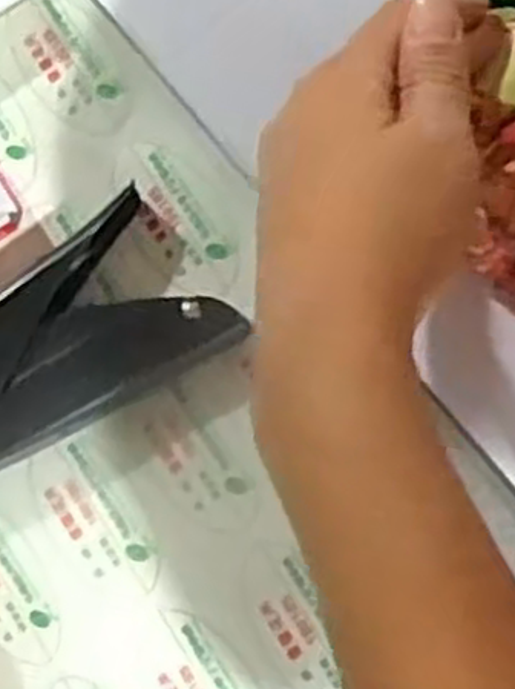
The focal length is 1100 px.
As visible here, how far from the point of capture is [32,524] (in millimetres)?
414

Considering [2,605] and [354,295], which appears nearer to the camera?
[354,295]

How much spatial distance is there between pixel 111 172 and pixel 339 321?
20.4 centimetres

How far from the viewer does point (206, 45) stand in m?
0.435

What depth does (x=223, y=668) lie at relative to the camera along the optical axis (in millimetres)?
402

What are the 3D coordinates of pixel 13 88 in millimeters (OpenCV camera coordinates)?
(-99, -104, 446)

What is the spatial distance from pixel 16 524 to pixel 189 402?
79mm

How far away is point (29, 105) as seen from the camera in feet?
1.463

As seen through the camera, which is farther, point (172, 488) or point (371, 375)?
point (172, 488)

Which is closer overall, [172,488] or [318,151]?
[318,151]

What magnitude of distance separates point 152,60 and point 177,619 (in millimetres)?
219

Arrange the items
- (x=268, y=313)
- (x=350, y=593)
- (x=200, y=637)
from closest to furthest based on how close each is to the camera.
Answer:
(x=350, y=593), (x=268, y=313), (x=200, y=637)

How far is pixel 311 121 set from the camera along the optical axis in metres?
0.294

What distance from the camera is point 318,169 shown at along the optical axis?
0.286 metres

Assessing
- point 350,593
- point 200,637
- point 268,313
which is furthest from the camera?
point 200,637

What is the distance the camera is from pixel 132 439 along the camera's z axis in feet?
1.372

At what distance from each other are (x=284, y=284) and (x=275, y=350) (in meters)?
0.018

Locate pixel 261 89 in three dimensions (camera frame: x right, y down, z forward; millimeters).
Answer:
(1, -99, 431)

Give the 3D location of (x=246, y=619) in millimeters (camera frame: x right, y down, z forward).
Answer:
(-4, 100, 404)

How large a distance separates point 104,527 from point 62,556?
0.019 metres

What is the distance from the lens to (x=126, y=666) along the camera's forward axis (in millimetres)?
405

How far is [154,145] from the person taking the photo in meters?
0.441
